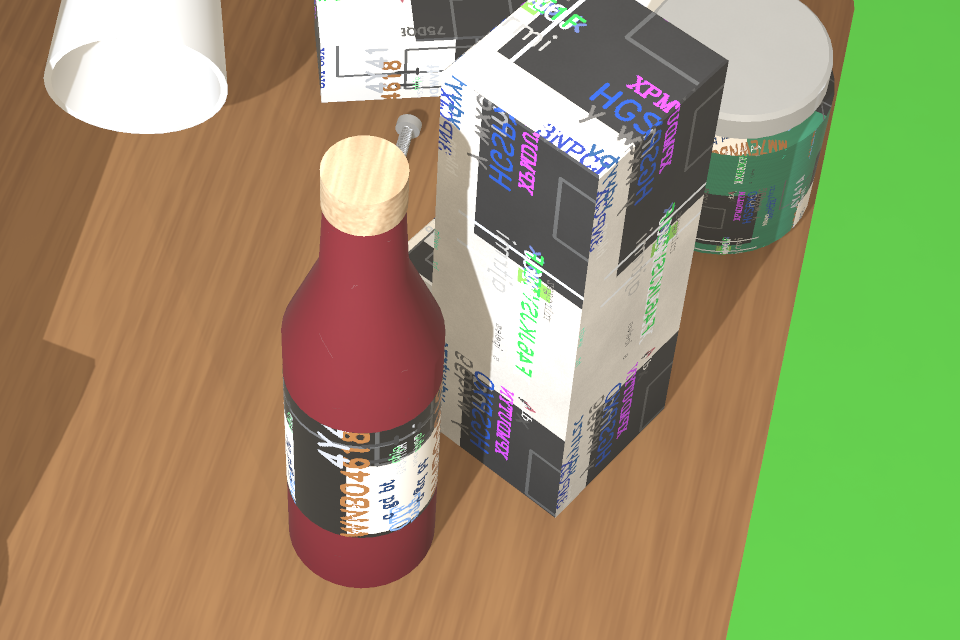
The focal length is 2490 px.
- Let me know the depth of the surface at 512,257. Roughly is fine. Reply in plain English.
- Roughly 0.92 m from the viewpoint.
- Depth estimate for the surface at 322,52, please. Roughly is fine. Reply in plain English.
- About 1.12 m.
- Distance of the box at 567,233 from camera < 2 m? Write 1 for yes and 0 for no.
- 1
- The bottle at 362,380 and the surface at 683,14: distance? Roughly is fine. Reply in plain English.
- Close to 0.27 m.
